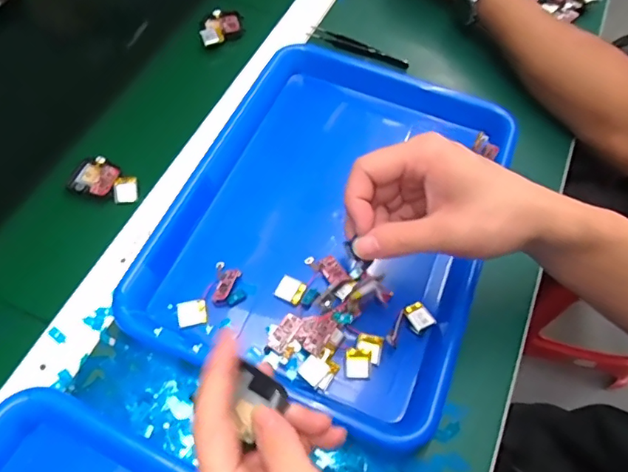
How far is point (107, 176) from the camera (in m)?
0.451
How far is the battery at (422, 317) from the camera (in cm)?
40.1
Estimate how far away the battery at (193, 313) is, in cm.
39.3
